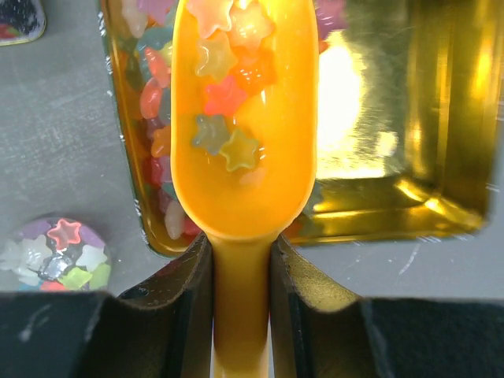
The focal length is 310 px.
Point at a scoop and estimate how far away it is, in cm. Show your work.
Location: (244, 206)
Opposite edges: (175, 187), (310, 189)
Size in the image = sqrt((310 - 175)^2 + (189 - 187)^2) = 135 px
True size: about 5.0 cm
Depth = focal length * true size / size in the image = 310 * 5.0 / 135 = 11.5 cm
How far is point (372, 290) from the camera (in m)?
0.33
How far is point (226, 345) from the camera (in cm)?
11.7
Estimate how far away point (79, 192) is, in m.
0.23
